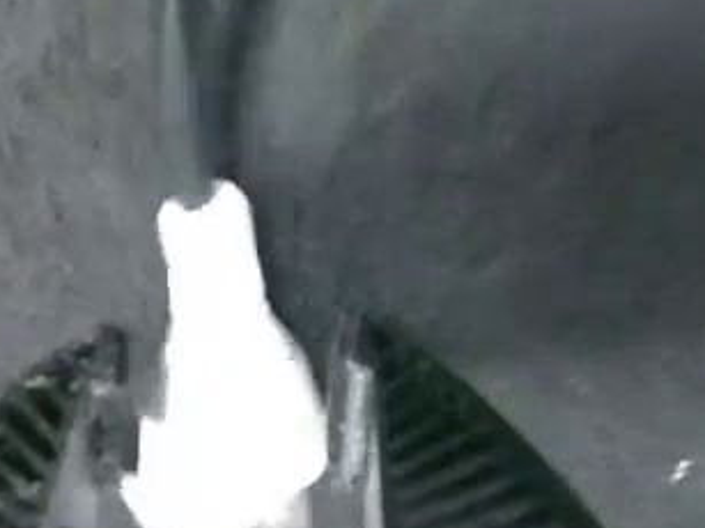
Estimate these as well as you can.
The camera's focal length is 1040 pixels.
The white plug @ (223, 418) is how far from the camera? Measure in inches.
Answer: Its depth is about 4.6 in.
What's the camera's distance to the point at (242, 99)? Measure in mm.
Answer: That's 103 mm.
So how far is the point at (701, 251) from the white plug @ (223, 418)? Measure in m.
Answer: Around 0.054 m.
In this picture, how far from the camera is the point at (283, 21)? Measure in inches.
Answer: 3.8 in or so.
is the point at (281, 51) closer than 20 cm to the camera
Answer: Yes
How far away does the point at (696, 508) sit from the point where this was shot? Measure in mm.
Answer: The point at (696, 508) sits about 142 mm away.
